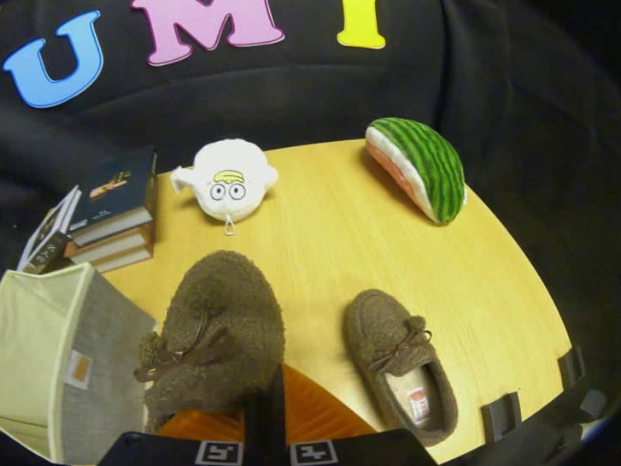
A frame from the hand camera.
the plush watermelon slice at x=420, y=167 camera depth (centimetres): 44
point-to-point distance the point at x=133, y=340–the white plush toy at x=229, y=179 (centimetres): 33
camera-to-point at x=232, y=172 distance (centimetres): 47
